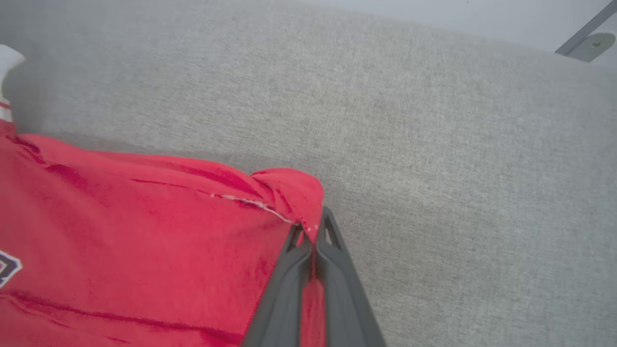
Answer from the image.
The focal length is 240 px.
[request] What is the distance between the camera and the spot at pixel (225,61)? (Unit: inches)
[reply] Depth: 7.8 inches.
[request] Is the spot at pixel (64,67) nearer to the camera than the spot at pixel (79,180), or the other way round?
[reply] It's the spot at pixel (79,180).
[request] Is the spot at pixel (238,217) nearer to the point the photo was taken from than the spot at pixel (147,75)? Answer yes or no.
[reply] yes
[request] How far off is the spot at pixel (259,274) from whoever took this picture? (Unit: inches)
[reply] The camera is 5.3 inches from the spot at pixel (259,274).
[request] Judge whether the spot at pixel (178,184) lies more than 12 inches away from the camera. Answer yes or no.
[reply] no
